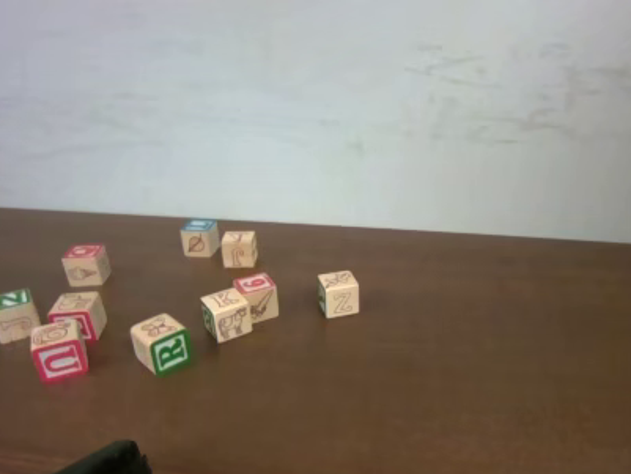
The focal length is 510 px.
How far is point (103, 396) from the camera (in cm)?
36.2
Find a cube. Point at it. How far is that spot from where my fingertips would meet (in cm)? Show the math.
Where the fingertips would meet: at (386, 469), depth ≈ 9.5 cm
Cube: at (11, 314), depth ≈ 40.9 cm
Ahead = object depth − fingertip depth = 40.9 − 9.5 = 31.4 cm
Right of the fingertips ≈ -30.3 cm
Down from the fingertips ≈ -0.8 cm
Distance = √(ahead² + right² + down²) = √(31.4² + (-30.3)² + (-0.8)²) = 43.6 cm
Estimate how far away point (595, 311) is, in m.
0.486
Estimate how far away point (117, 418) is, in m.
0.344
